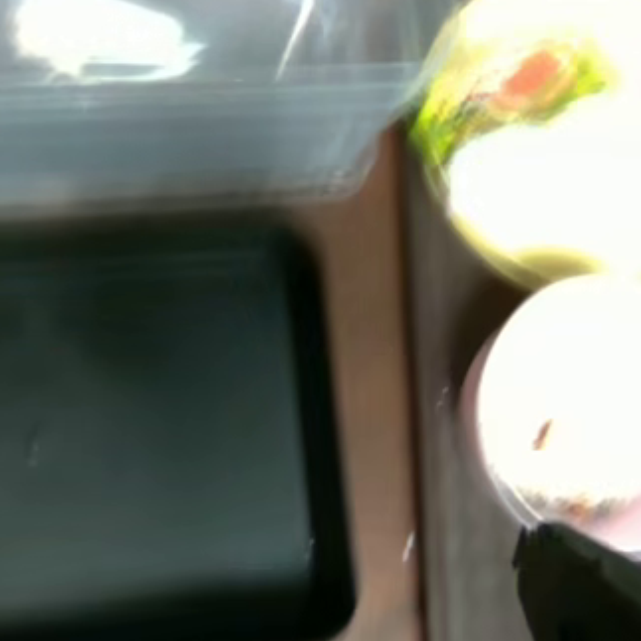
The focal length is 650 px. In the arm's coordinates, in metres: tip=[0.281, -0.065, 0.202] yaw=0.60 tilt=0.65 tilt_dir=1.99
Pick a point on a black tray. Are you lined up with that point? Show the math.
Black tray: pixel (36, 391)
Spot straight below the gripper: (170, 484)
Gap right in the picture ≈ -0.063 m
Gap up in the picture ≈ 0.042 m
Picture right, in the arm's axes = (cos(yaw), sin(yaw)) = (cos(0.60), sin(0.60)) = (0.825, 0.565)
Picture up, in the arm's axes = (-sin(yaw), cos(yaw)) = (-0.565, 0.825)
Move = gap right * picture right + gap up * picture up = -0.063 * (0.825, 0.565) + 0.042 * (-0.565, 0.825) = (-0.076, -0.001) m
New position = tip + move = (0.281, -0.065) + (-0.076, -0.001) = (0.205, -0.066) m
Length of the move = sqrt((-0.076)^2 + (-0.001)^2) = 0.076 m
Lined up (within 0.02 m)? 0.076 >= 0.02, so no
